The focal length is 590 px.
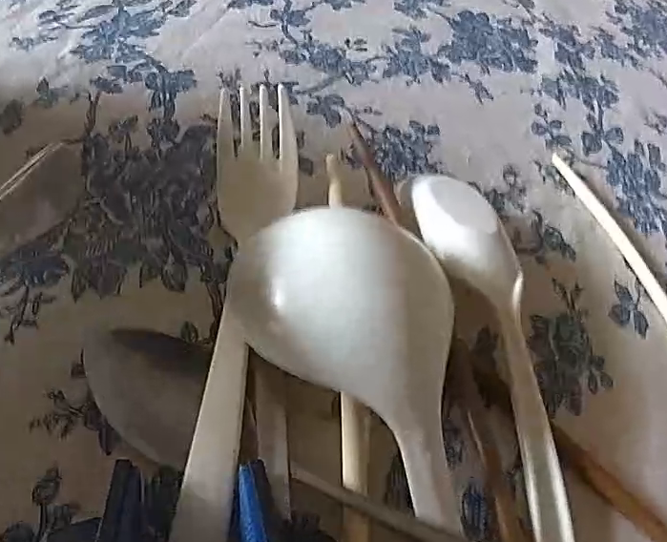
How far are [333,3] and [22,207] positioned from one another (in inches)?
7.53

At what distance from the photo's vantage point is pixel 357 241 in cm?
13.5

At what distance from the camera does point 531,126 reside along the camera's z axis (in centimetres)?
23.4

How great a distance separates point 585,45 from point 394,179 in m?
0.195

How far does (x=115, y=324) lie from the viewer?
146mm

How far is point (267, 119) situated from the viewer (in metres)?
0.202

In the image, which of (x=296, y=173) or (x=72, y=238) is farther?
(x=296, y=173)

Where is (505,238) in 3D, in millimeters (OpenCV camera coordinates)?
(50, -10, 165)

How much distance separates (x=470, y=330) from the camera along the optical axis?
16.2 cm

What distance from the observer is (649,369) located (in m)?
0.168

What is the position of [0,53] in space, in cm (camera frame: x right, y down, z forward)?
(-14.2, -10.3, 22.1)

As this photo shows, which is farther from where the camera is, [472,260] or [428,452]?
[472,260]

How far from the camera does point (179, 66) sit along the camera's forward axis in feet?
0.731

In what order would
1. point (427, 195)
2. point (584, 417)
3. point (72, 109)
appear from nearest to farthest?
1. point (584, 417)
2. point (427, 195)
3. point (72, 109)

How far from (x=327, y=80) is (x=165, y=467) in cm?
16.3

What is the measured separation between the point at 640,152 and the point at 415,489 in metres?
0.203

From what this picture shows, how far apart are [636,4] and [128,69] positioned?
0.389 m

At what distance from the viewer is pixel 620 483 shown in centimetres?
14.0

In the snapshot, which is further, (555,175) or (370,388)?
(555,175)

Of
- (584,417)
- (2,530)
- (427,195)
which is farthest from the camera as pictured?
(427,195)

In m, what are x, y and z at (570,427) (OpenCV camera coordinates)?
(0.067, 0.040, 0.150)

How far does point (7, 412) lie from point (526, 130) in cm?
21.4

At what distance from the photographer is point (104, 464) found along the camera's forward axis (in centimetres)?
12.3
